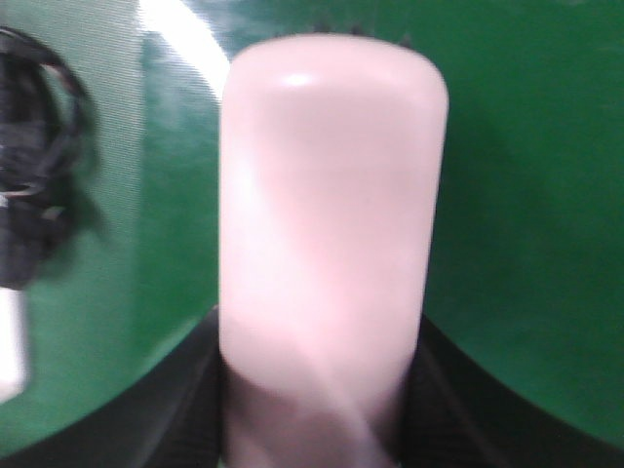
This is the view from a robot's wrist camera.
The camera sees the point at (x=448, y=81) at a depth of 20.2 centimeters.
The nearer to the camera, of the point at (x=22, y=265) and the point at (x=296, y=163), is the point at (x=296, y=163).
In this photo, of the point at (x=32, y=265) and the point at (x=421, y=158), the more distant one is the point at (x=32, y=265).
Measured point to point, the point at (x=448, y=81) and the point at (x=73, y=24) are 16.1 centimeters apart.
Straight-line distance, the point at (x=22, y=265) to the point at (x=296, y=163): 18.6 centimeters.
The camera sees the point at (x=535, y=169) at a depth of 20.9 centimeters.
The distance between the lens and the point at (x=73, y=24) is 20.8 centimeters.
